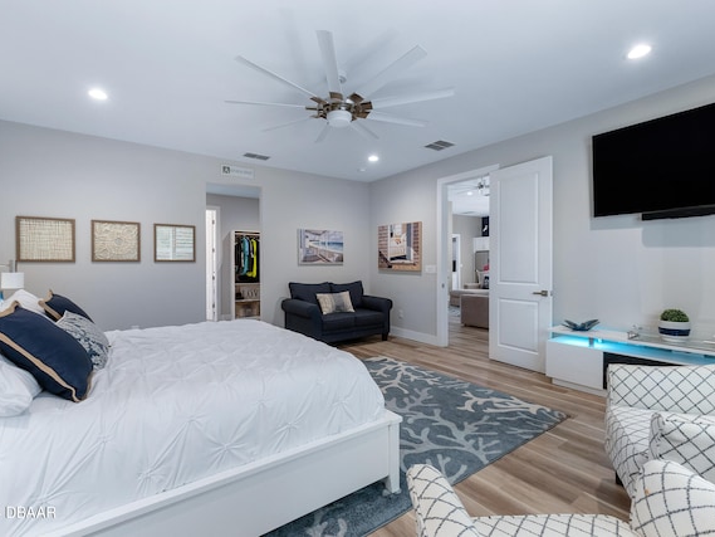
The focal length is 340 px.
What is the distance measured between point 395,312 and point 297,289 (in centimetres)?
174

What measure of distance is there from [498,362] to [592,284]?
142 cm

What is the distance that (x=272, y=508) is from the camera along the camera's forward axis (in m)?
1.54

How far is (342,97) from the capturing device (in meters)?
2.55

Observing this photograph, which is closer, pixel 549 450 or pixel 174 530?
pixel 174 530

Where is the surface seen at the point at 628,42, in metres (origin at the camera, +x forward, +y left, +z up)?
(2.33, -1.84, 1.53)

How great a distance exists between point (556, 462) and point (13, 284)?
4.27 m

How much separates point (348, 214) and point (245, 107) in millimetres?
3028

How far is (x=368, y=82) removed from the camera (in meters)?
2.50

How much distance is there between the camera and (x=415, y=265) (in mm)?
5455

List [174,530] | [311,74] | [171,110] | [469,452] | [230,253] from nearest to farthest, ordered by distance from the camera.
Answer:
[174,530], [469,452], [311,74], [171,110], [230,253]

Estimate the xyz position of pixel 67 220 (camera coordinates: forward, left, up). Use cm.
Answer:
(383, 325, 54)

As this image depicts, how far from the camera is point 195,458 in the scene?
1.36 m

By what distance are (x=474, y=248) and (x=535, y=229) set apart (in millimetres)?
7108

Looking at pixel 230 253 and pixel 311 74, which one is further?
pixel 230 253

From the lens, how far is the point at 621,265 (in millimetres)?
3311

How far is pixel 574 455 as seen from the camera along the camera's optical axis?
2.23 metres

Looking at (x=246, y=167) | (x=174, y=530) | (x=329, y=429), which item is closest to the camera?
(x=174, y=530)

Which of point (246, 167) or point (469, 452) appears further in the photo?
point (246, 167)

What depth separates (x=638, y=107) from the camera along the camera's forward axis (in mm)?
3161

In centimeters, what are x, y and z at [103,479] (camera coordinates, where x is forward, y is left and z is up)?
(120, 89, -74)

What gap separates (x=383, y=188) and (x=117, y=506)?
18.0 ft

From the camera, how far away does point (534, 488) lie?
1921 millimetres
